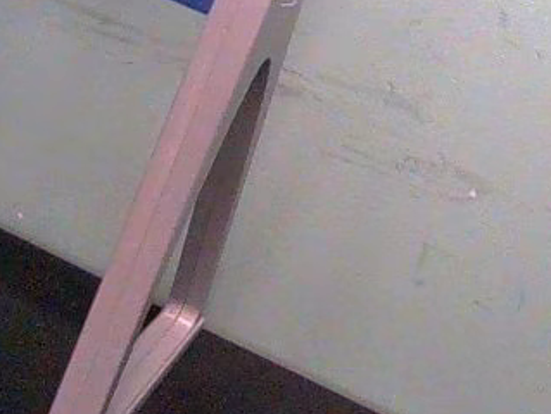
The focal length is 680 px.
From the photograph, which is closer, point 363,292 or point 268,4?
point 268,4

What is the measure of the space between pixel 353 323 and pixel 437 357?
2.21 inches

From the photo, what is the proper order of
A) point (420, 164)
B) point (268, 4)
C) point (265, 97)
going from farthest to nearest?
point (420, 164) → point (265, 97) → point (268, 4)

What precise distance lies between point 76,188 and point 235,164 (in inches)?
5.89

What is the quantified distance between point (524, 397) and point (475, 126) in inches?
6.70

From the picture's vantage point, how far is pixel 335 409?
418mm

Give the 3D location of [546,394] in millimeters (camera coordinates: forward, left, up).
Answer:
(413, -164, -114)

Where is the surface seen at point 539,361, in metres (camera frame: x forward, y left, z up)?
(0.409, -0.158, -0.093)

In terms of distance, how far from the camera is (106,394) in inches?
10.93

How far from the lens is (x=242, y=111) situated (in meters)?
0.318

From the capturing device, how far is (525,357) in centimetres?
41.0

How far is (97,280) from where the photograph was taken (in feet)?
1.469

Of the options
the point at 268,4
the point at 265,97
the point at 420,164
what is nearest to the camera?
the point at 268,4

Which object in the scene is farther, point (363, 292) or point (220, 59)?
point (363, 292)

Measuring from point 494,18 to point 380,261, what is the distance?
0.148 m

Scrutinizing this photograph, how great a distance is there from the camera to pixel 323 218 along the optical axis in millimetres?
414

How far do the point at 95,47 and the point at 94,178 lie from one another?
8.3cm

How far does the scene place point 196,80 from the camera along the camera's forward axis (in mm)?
263

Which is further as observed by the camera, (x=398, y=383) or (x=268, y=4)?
(x=398, y=383)

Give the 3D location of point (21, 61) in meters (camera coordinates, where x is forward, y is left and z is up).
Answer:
(0.431, 0.162, 0.093)

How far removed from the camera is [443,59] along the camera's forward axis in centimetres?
37.5

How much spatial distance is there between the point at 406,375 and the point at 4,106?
31.4 centimetres

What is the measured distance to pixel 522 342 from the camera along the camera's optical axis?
40.8cm
